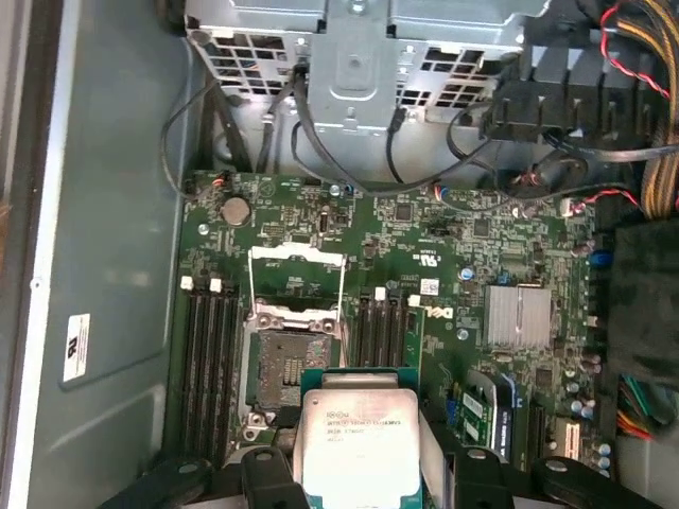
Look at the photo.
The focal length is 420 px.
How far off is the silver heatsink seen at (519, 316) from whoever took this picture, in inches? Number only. 11.7
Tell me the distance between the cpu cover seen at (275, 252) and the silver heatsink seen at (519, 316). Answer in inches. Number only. 7.1
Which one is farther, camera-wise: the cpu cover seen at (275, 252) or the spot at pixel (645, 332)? cpu cover seen at (275, 252)
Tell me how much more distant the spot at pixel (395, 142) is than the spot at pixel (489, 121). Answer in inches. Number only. 2.9
